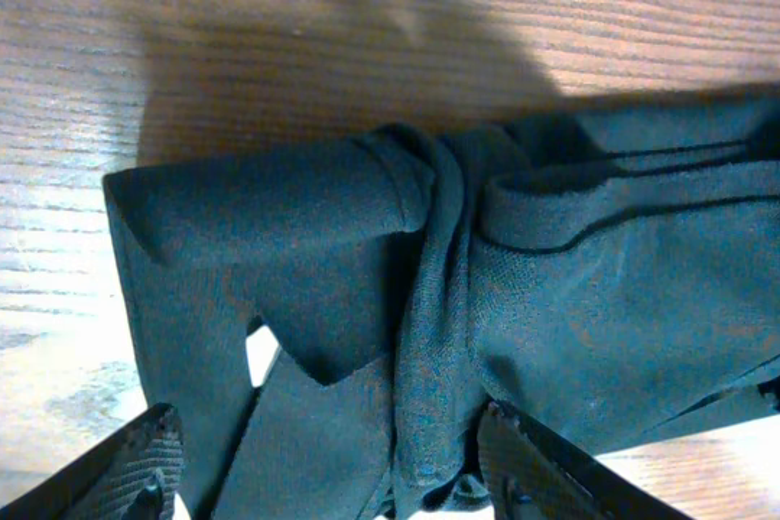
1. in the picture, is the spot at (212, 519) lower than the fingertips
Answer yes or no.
yes
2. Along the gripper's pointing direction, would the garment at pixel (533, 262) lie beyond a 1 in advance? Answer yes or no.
yes
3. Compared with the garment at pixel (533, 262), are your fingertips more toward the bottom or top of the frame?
bottom
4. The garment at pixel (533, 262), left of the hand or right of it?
right
